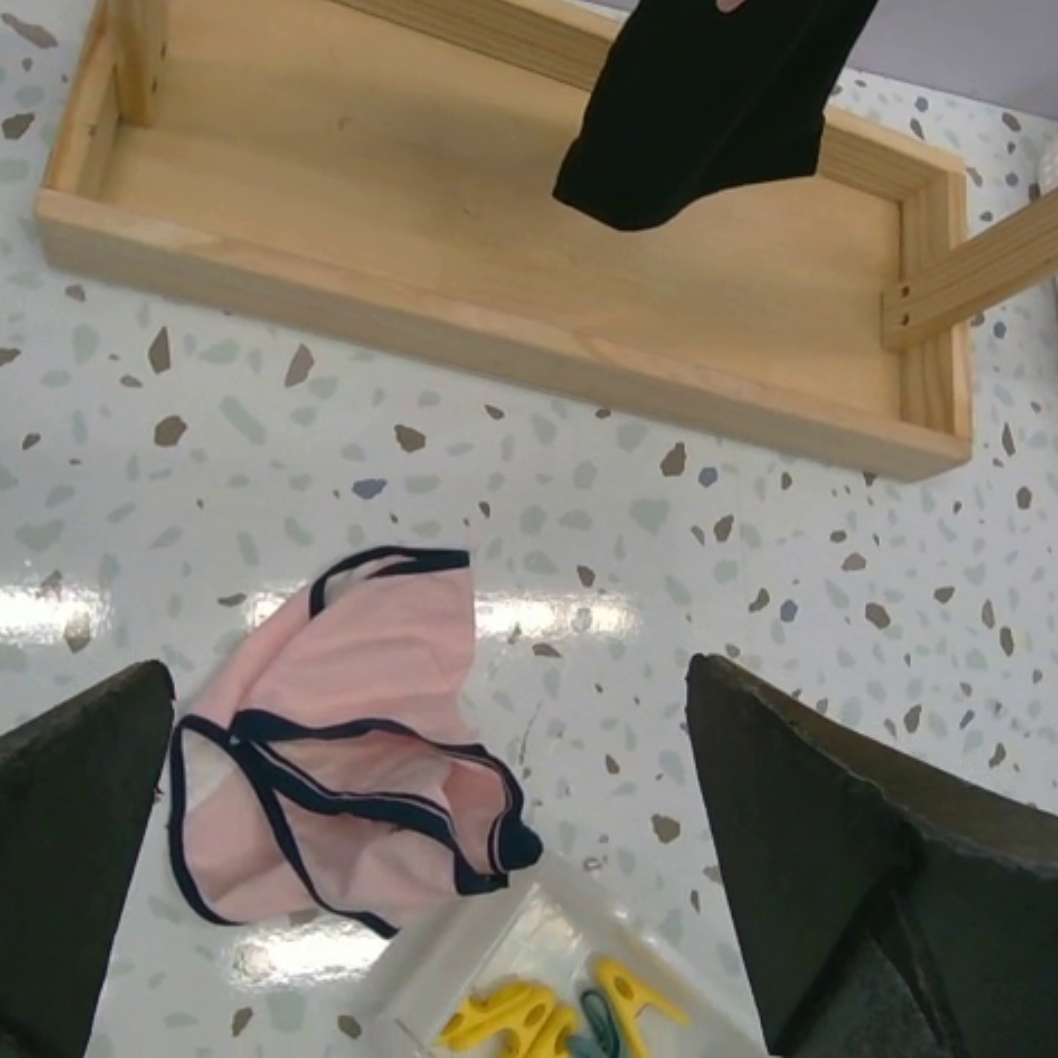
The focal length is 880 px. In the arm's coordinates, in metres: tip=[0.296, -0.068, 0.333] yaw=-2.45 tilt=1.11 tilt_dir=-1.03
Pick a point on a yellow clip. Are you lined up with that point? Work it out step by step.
Yellow clip: at (517, 1012)
Going straight down, the gripper lands at: (276, 717)
Gap right in the image ≈ 0.128 m
Gap up in the image ≈ -0.145 m
Image right, in the arm's axes = (cos(yaw), sin(yaw)) = (cos(-2.45), sin(-2.45)) = (-0.770, -0.638)
Image up, in the arm's axes = (-sin(yaw), cos(yaw)) = (0.638, -0.770)
Move = gap right × image right + gap up × image up = 0.128 × (-0.770, -0.638) + (-0.145) × (0.638, -0.770) = (-0.191, 0.030) m
Target = tip + move = (0.296, -0.068) + (-0.191, 0.030) = (0.105, -0.038) m
Length of the move = √((-0.191)² + 0.030²) = 0.193 m
Lined up (within 0.02 m)? 0.193 ≥ 0.02, so no
